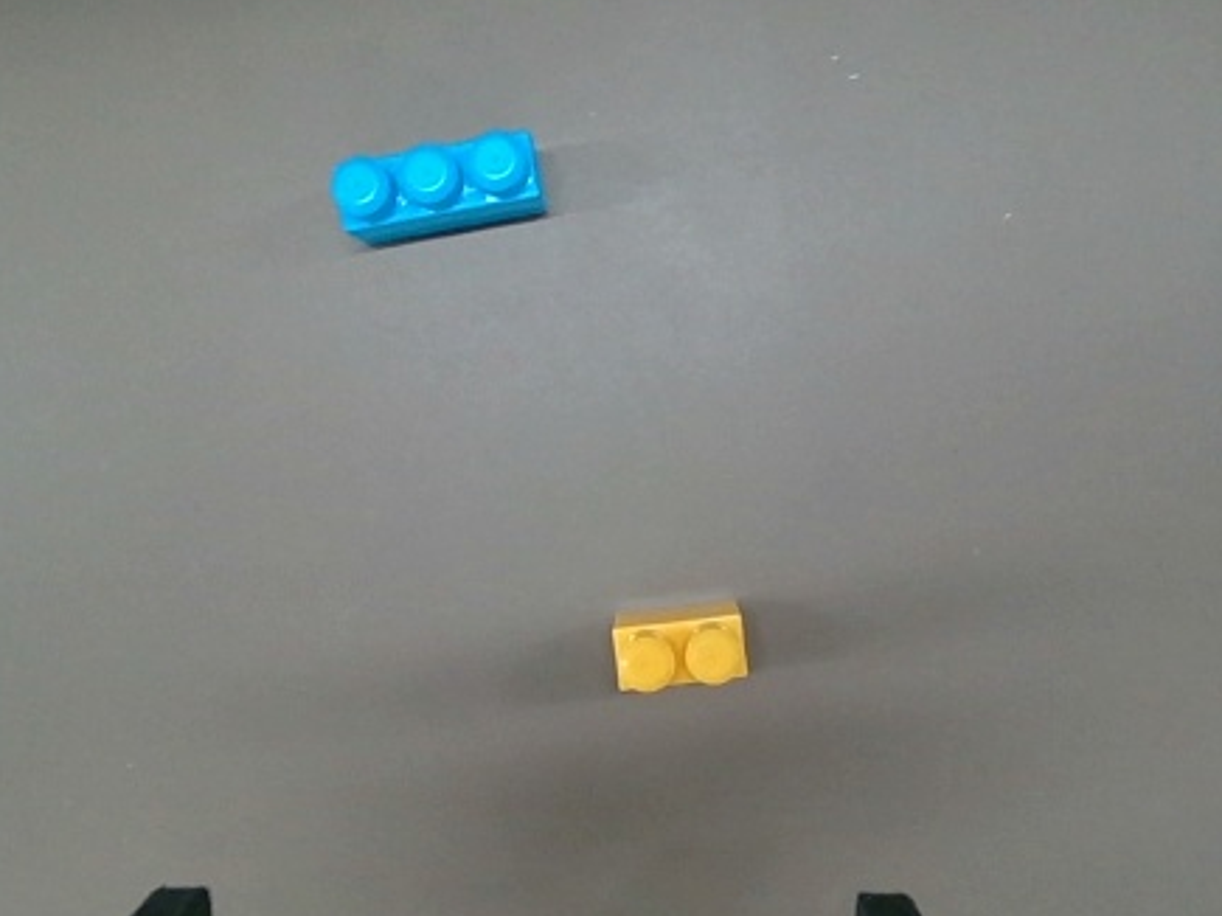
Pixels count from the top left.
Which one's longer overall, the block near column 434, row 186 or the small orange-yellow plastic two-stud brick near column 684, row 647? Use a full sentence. Regardless of how they appear in the image, the bigger of the block near column 434, row 186 and the small orange-yellow plastic two-stud brick near column 684, row 647 is the block.
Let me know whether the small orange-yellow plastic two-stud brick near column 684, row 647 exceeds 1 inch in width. Yes.
